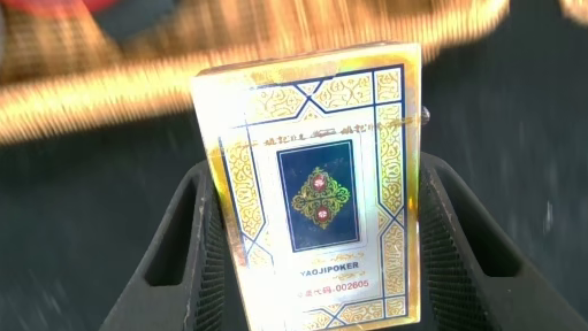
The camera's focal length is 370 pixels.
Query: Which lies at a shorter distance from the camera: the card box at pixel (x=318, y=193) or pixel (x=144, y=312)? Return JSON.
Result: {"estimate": "pixel (x=144, y=312)"}
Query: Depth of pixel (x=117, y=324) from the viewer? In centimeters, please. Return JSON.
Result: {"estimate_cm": 7.2}
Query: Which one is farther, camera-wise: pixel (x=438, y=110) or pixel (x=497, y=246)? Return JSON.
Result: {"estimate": "pixel (x=438, y=110)"}
